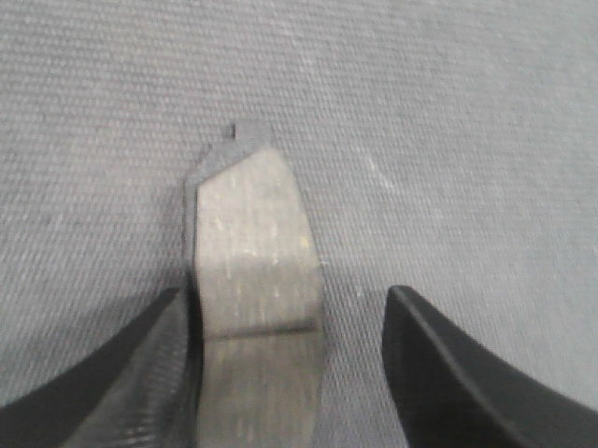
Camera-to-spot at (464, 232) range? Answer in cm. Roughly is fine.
17 centimetres
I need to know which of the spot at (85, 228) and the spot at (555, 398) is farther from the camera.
the spot at (85, 228)
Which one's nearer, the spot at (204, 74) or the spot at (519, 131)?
the spot at (204, 74)
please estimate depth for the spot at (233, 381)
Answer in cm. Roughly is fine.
11 centimetres
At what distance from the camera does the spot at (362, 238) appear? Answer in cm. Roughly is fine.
16 centimetres
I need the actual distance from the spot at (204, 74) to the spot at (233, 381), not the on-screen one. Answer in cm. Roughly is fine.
9 centimetres
